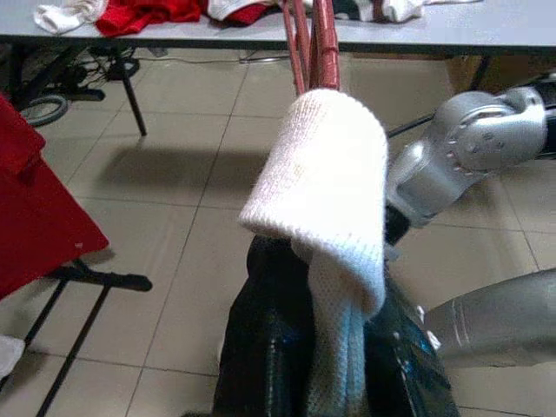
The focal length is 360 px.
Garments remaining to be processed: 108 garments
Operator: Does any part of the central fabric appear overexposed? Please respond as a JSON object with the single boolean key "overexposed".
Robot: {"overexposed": true}
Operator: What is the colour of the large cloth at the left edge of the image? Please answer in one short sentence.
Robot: The large cloth at the left edge is red.
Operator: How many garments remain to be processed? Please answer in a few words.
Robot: 108 garments
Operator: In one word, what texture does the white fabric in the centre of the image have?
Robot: Knitted
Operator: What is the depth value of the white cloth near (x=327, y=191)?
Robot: ~5.6 cm
